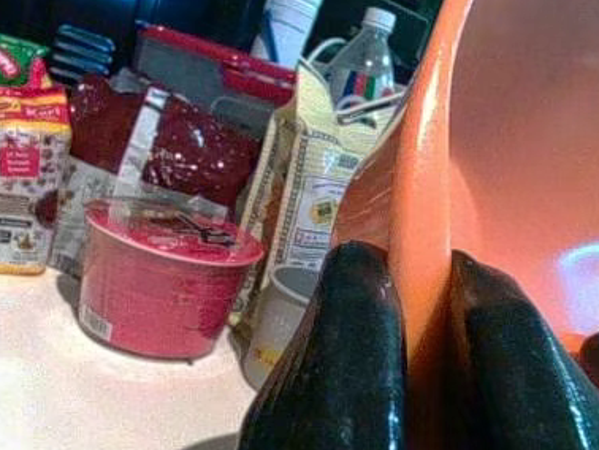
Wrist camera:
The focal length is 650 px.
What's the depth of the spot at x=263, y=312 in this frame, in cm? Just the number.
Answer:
45.7
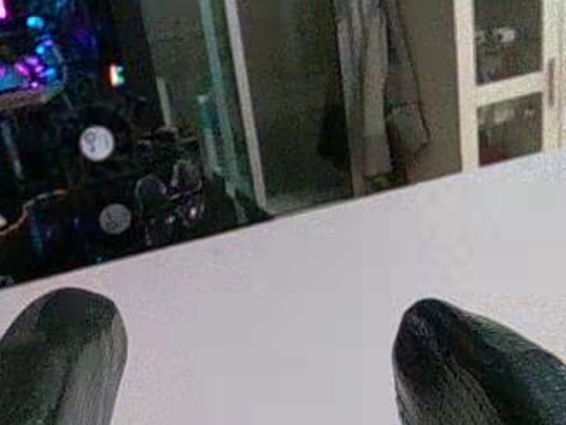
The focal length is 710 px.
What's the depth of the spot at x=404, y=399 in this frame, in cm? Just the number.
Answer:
10.6
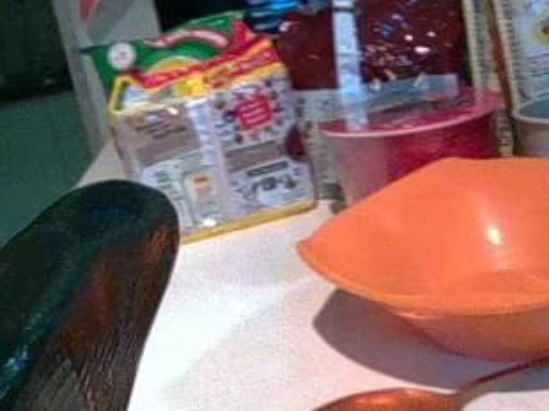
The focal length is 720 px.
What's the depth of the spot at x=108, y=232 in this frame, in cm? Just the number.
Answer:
8.1
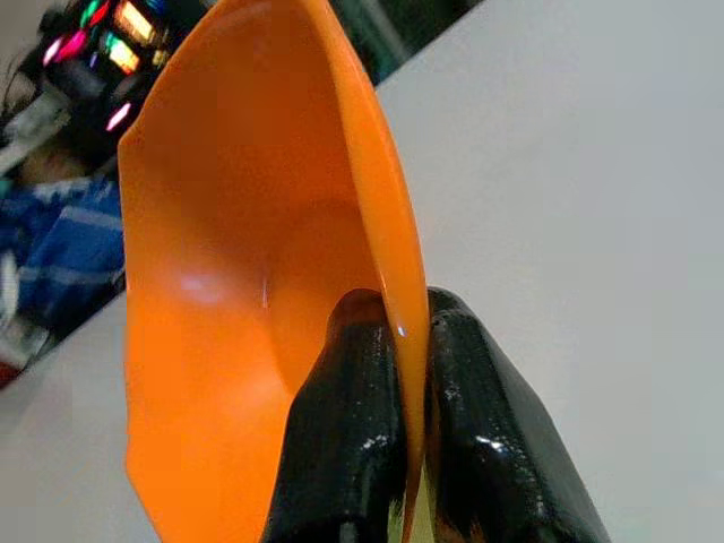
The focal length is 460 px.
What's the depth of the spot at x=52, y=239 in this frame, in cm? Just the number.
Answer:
83.7
